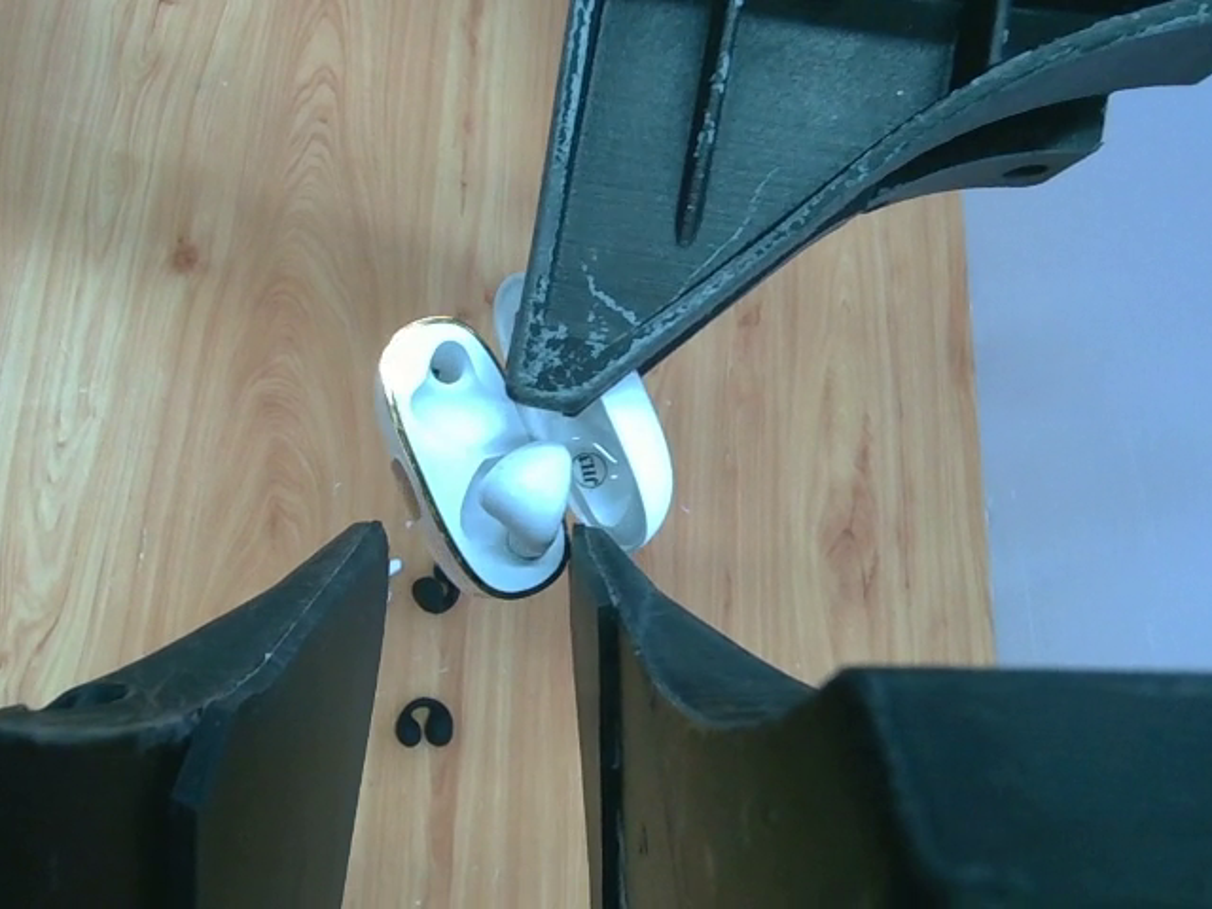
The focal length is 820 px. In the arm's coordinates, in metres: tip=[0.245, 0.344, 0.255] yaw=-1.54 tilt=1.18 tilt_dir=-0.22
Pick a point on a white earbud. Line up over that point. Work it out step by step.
White earbud: at (525, 487)
Spot straight below the gripper: (470, 548)
Gap right in the picture ≈ -0.001 m
Gap up in the picture ≈ 0.007 m
Picture right, in the arm's axes = (cos(yaw), sin(yaw)) = (cos(-1.54), sin(-1.54)) = (0.031, -1.000)
Picture up, in the arm's axes = (-sin(yaw), cos(yaw)) = (1.000, 0.031)
Move = gap right × picture right + gap up × picture up = -0.001 × (0.031, -1.000) + 0.007 × (1.000, 0.031) = (0.007, 0.001) m
Target = tip + move = (0.245, 0.344) + (0.007, 0.001) = (0.252, 0.345) m
Length of the move = √(0.007² + 0.001²) = 0.007 m
Lined up already (within 0.02 m)? 0.007 < 0.02, so yes
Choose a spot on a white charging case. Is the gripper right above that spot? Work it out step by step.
White charging case: at (453, 421)
Spot straight below the gripper: (470, 548)
Gap right in the picture ≈ -0.007 m
Gap up in the picture ≈ 0.021 m
Picture right, in the arm's axes = (cos(yaw), sin(yaw)) = (cos(-1.54), sin(-1.54)) = (0.031, -1.000)
Picture up, in the arm's axes = (-sin(yaw), cos(yaw)) = (1.000, 0.031)
Move = gap right × picture right + gap up × picture up = -0.007 × (0.031, -1.000) + 0.021 × (1.000, 0.031) = (0.021, 0.008) m
Target = tip + move = (0.245, 0.344) + (0.021, 0.008) = (0.266, 0.352) m
Length of the move = √(0.021² + 0.008²) = 0.022 m
Lined up (within 0.02 m)? 0.022 ≥ 0.02, so no
